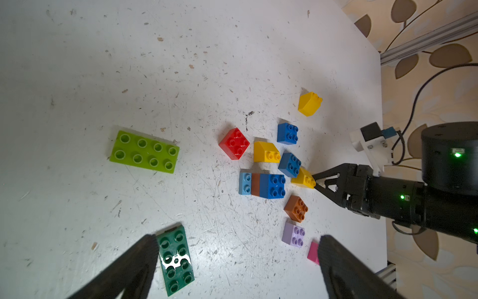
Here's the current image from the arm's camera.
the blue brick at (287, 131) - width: 0.04 meters.
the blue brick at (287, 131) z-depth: 0.30 meters.
